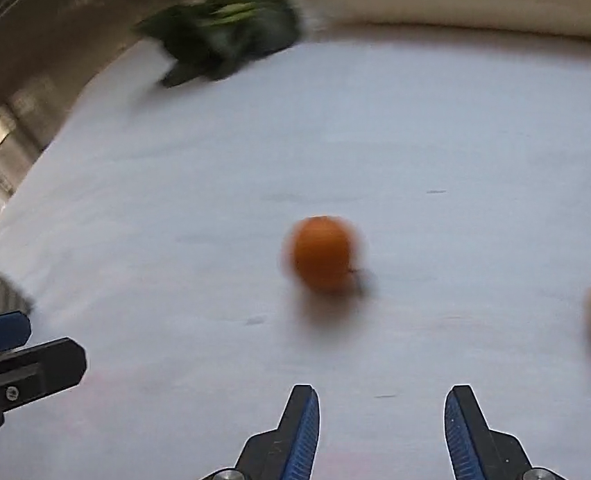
If you measured from the camera, would point (521, 358) or point (371, 354) be closer? Return JSON.
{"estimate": "point (521, 358)"}
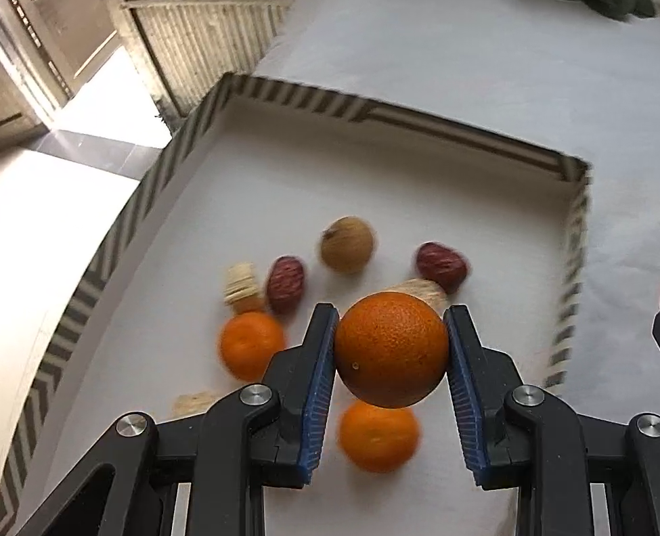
If you measured from the camera, would point (461, 515) or point (482, 110) be closer? Return JSON.
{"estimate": "point (461, 515)"}
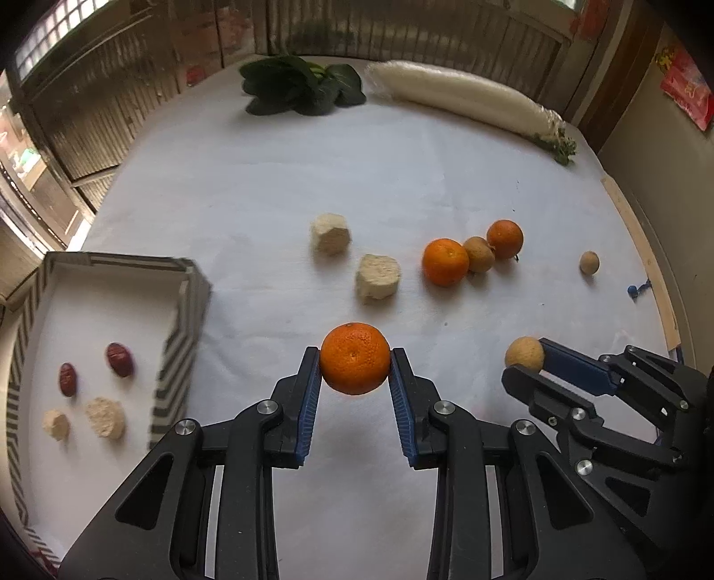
If you measured from the camera, would point (549, 98) or point (263, 433) be closer? Return JSON.
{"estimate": "point (263, 433)"}
